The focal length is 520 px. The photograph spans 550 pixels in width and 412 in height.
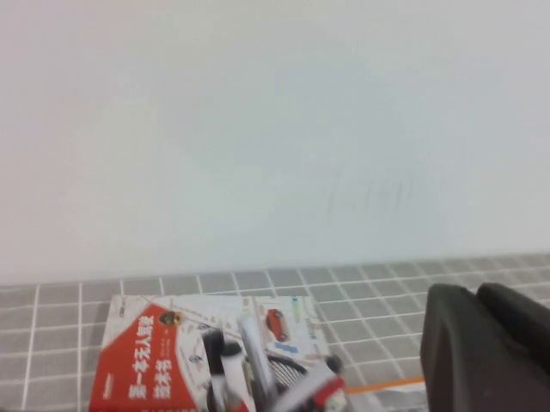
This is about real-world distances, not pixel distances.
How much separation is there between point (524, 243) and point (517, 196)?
4.18 inches

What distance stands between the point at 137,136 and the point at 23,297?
24.6cm

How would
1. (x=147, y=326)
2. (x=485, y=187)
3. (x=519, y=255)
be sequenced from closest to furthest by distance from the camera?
(x=147, y=326) → (x=485, y=187) → (x=519, y=255)

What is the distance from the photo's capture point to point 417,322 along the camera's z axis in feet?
2.210

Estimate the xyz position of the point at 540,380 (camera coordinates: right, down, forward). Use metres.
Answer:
(0.039, 0.024, 0.075)

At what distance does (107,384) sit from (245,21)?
15.26 inches

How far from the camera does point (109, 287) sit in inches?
26.27

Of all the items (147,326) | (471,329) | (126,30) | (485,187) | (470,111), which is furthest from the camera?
(485,187)

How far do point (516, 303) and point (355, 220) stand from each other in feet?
2.075

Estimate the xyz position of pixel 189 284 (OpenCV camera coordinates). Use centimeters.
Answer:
(-10.6, 9.5, 69.2)

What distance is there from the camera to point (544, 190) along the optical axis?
31.35 inches

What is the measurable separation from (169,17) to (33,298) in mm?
369

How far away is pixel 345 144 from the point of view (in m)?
0.656

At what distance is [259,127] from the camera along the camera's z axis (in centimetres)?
61.0

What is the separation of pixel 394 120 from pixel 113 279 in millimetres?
414

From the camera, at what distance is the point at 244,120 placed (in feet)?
1.966

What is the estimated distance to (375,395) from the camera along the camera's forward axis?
544 mm

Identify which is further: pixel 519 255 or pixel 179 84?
pixel 519 255

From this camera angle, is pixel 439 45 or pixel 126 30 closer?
pixel 126 30

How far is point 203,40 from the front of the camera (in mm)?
533

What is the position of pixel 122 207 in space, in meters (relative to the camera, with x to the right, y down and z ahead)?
(-0.177, -0.007, 0.629)

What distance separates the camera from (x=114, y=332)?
1.900 feet

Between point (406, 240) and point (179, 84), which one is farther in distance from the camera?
point (406, 240)
